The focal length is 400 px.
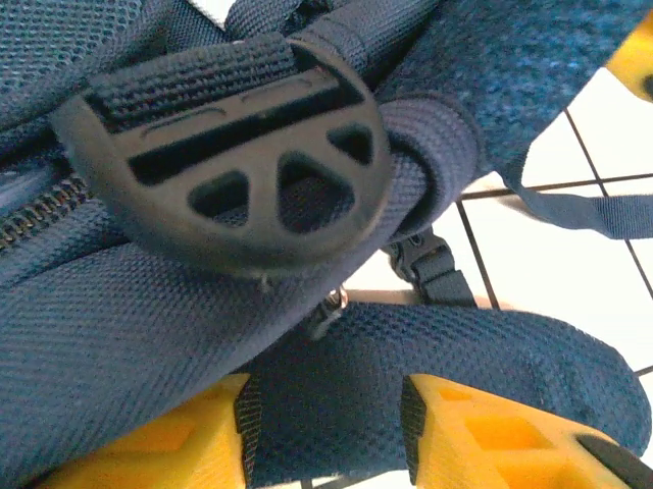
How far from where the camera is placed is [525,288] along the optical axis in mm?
184

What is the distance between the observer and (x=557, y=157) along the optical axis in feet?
0.722

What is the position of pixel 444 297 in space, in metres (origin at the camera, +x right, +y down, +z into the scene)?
(0.047, 0.020, 0.158)

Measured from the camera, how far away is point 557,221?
0.199 metres

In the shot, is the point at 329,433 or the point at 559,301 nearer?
the point at 329,433

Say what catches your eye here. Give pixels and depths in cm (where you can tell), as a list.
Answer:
- padded navy shoulder strap (337,377): 12.5 cm
- black plastic buckle (235,153)

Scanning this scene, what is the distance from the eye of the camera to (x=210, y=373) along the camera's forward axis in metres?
0.067

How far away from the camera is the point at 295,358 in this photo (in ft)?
0.415

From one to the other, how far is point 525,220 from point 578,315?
50 millimetres

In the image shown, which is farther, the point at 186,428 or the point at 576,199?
the point at 576,199

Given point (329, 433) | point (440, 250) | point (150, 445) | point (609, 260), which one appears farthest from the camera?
point (609, 260)

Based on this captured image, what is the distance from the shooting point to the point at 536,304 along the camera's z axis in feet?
0.600

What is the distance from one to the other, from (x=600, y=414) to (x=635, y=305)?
88 millimetres

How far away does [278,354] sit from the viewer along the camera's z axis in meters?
0.127

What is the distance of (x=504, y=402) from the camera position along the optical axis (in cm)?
7.5

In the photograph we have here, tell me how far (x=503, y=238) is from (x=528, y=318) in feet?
0.164

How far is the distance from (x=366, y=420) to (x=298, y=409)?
0.82 inches

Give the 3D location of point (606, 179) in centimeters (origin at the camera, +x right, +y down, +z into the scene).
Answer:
(15.9, -3.8, 22.5)
